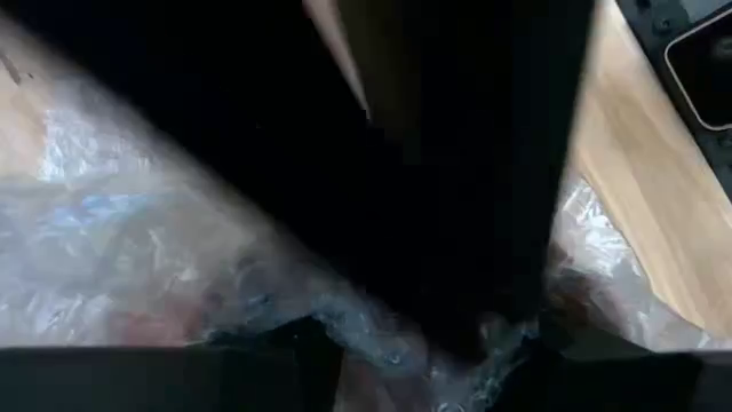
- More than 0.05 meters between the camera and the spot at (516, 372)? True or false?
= True
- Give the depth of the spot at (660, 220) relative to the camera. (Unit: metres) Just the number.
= 0.141
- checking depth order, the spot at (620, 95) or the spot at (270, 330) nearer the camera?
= spot at (270, 330)
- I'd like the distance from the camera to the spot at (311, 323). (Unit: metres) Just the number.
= 0.068
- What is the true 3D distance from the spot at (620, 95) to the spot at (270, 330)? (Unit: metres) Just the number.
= 0.151
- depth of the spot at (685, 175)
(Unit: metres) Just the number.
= 0.141
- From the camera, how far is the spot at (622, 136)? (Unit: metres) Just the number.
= 0.140
